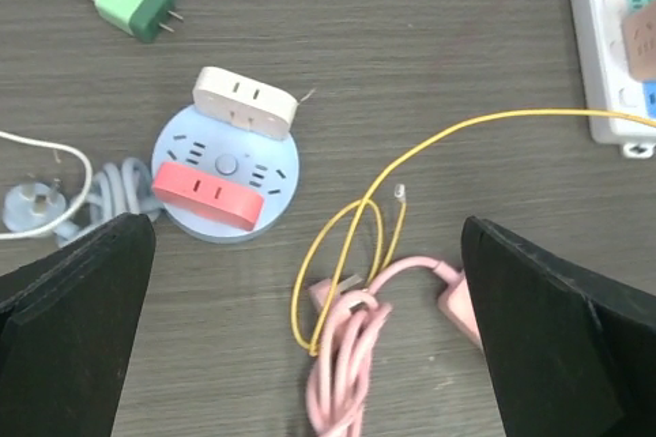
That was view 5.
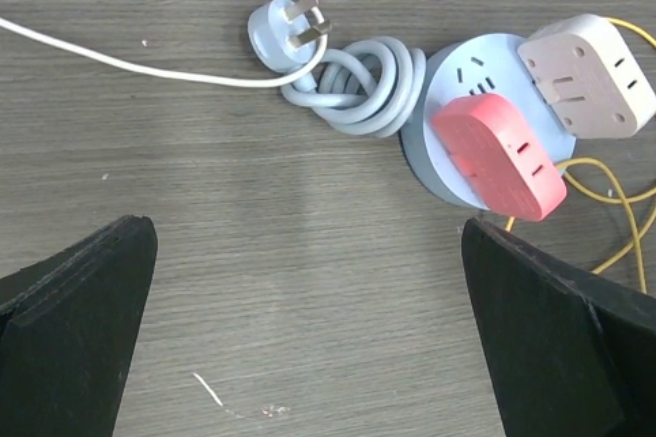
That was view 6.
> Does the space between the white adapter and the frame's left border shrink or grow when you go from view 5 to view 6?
grow
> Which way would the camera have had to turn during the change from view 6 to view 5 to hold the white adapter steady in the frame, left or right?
left
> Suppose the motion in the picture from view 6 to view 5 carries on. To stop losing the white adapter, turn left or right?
left
